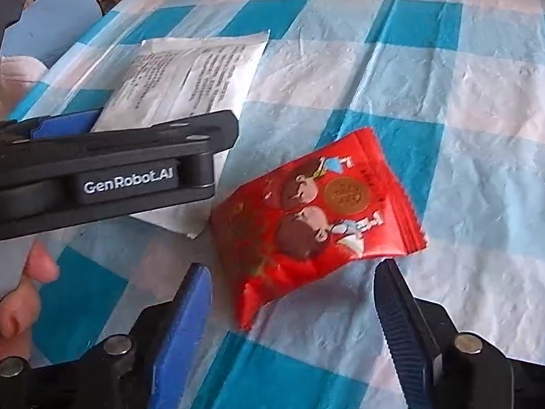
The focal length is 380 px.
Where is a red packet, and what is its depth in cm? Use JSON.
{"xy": [336, 206], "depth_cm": 12.3}
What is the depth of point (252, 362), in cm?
12.3
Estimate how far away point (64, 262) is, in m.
0.172
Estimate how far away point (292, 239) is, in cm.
12.1
